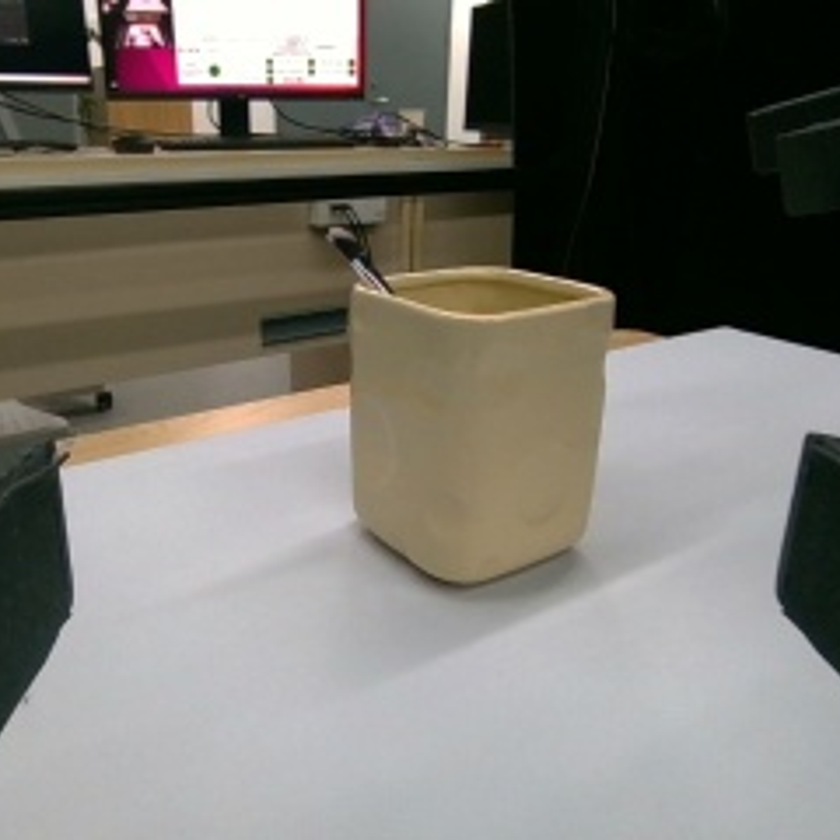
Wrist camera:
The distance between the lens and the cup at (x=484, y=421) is 27 centimeters.
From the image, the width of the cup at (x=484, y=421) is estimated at 10 centimeters.
